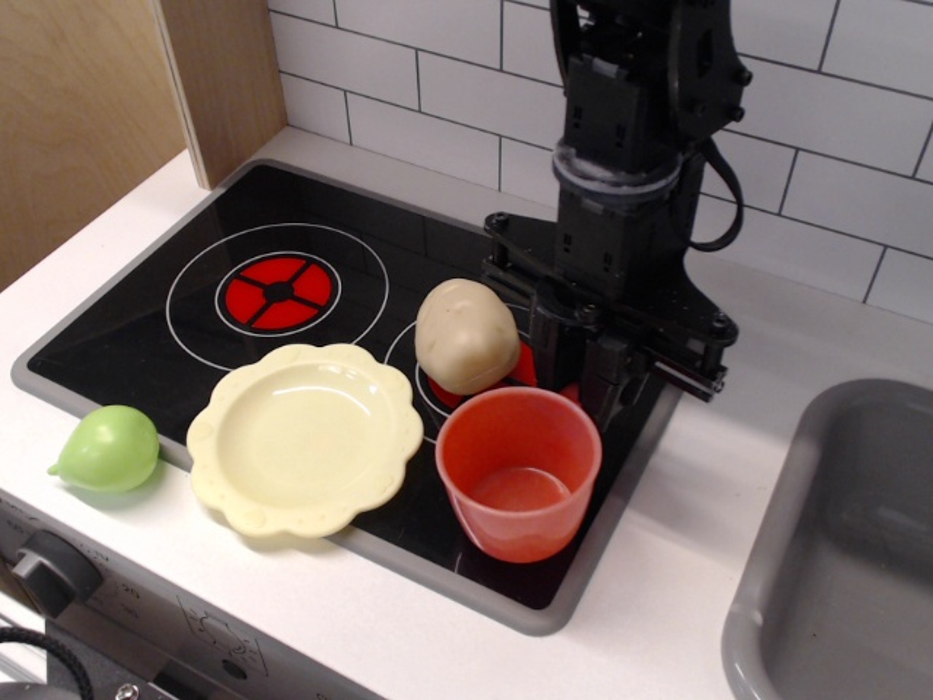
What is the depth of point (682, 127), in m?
0.25
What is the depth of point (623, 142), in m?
0.26
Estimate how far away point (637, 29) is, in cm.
26.7
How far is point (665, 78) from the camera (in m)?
0.25
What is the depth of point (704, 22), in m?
0.23
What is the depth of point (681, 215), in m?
0.30
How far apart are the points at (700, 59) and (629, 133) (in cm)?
3.0
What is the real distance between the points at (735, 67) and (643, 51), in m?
0.03
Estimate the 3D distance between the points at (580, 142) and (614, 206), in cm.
2.2
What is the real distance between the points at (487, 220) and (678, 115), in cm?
9.9
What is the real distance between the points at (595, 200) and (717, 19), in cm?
6.0
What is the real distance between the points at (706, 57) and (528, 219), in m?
0.10
